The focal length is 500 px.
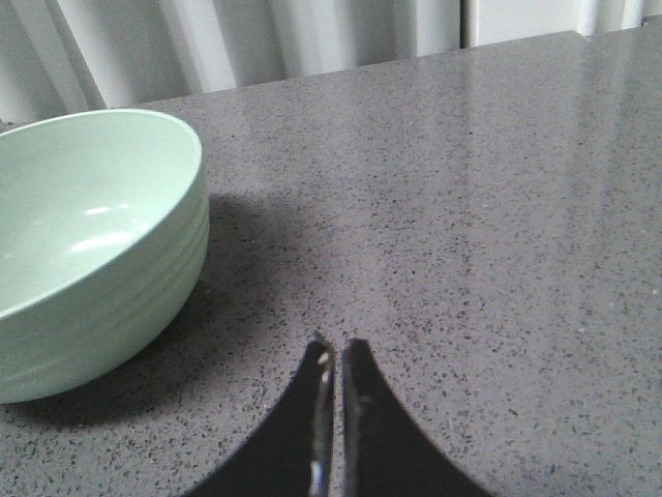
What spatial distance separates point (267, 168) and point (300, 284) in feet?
0.510

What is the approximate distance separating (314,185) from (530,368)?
0.220 meters

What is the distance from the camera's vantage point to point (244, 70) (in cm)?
60.1

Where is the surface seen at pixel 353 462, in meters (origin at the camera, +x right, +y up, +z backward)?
(0.003, -0.031, -0.071)

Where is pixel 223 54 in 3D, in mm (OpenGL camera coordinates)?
(-128, 210, -585)

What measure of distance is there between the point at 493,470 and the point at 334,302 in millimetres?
124

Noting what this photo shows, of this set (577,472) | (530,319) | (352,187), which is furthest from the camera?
(352,187)

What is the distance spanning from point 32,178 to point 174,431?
20.5cm

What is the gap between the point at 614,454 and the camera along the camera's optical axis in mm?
209

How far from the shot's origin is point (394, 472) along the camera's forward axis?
0.067 meters

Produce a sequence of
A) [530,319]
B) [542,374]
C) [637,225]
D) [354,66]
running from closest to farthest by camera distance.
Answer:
[542,374] < [530,319] < [637,225] < [354,66]

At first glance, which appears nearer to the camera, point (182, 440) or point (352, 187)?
point (182, 440)

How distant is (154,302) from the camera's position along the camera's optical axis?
0.240 meters

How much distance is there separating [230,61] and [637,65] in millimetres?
423

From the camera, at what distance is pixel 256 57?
599 mm

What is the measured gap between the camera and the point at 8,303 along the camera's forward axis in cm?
31.7

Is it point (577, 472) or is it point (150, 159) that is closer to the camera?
point (577, 472)

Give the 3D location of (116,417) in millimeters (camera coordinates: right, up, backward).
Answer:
(-111, -91, -259)

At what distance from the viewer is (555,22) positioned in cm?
56.9

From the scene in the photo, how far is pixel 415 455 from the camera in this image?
0.071 m

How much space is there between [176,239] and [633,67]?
45.7 centimetres

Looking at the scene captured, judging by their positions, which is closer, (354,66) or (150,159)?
(150,159)

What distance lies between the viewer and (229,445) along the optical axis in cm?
23.8
